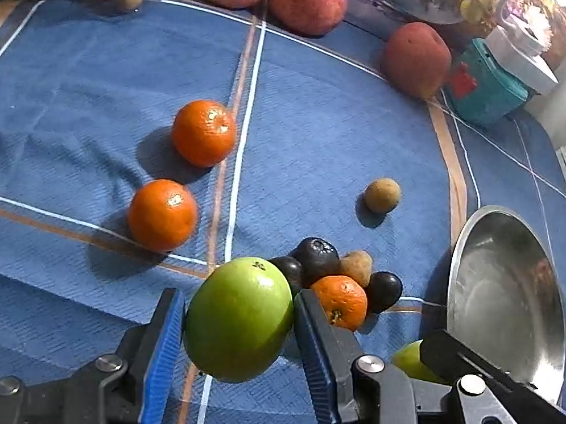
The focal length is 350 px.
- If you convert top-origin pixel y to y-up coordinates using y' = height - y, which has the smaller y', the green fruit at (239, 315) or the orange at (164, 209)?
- The green fruit
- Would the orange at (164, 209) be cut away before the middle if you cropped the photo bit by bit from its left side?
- Yes
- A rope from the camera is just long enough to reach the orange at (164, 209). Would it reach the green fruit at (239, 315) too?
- Yes
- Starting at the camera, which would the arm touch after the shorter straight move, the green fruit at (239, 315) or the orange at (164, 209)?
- The green fruit
